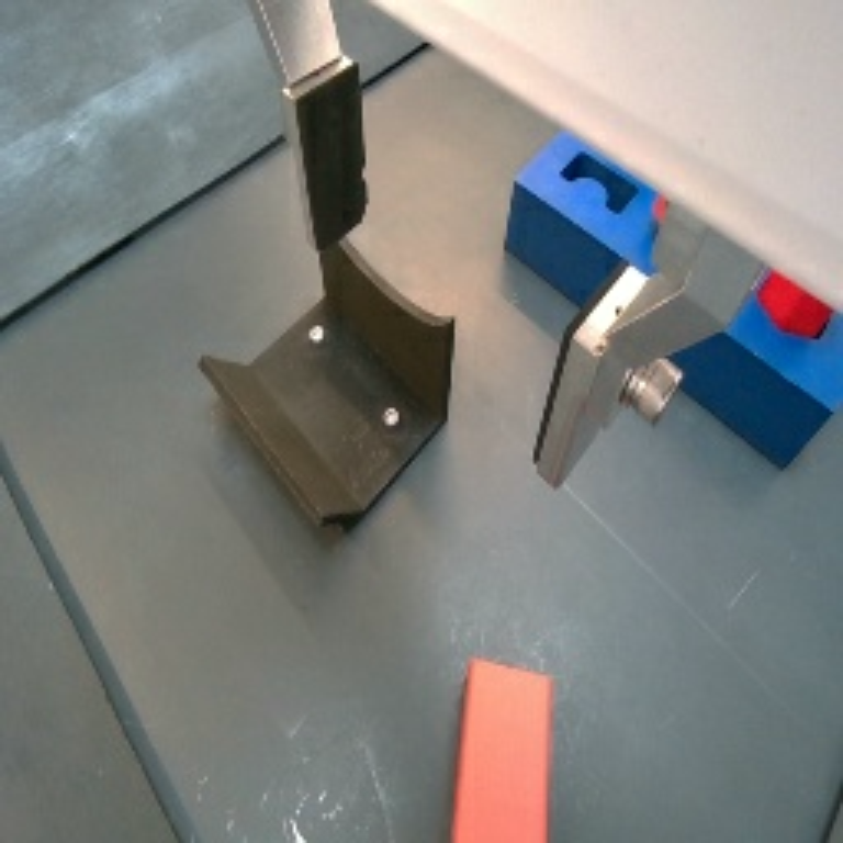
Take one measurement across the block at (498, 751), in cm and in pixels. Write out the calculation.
Actual size ≈ 4.1 cm
Endpoints: (462, 750), (551, 754)
Size in pixels = √((551 − 462)² + (754 − 750)²) = 89 px
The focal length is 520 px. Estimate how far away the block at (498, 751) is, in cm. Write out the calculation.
Distance from the camera = focal length × actual size / size in pixels = 520 × 4.1 / 89 = 24.0 cm
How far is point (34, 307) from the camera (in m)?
0.389
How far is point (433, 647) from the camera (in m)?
0.283
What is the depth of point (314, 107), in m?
0.155
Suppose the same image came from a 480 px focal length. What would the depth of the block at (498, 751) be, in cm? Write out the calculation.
Distance from the camera = focal length × actual size / size in pixels = 480 × 4.1 / 89 = 22.1 cm
